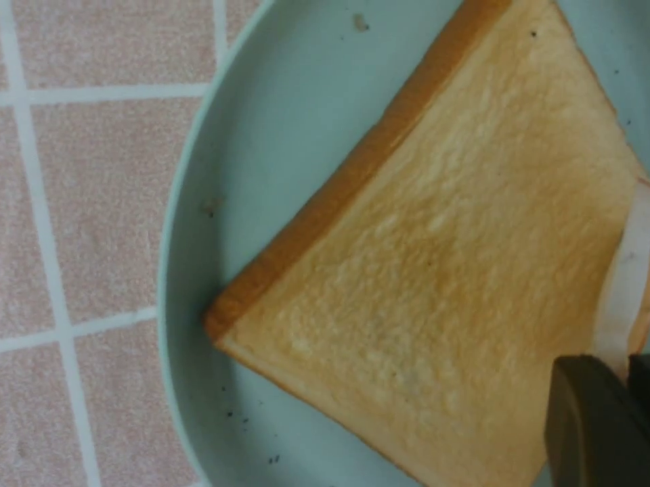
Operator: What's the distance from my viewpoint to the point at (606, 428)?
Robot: Estimated at 8.5 cm.
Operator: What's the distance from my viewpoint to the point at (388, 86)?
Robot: Estimated at 16.3 cm.
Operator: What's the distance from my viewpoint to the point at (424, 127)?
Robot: Estimated at 13.8 cm.
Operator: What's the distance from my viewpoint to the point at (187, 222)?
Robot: Estimated at 13.8 cm.
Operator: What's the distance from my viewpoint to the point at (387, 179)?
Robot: Estimated at 13.8 cm.
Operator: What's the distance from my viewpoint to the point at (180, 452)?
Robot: Estimated at 16.0 cm.
